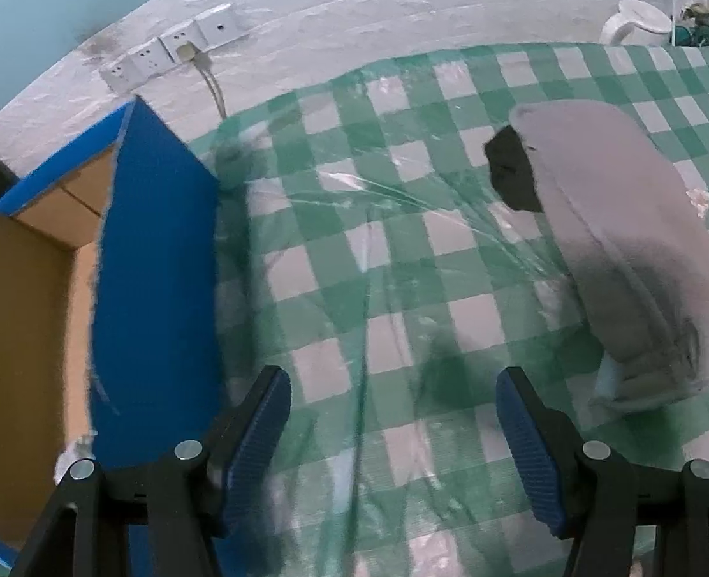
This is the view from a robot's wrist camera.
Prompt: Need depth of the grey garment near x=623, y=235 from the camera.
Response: The estimated depth of the grey garment near x=623, y=235 from the camera is 0.175 m.

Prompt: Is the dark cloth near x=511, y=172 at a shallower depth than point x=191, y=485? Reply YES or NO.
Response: NO

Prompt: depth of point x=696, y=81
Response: From the lens, point x=696, y=81 is about 0.251 m away.

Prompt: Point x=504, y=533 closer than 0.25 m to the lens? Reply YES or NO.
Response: YES

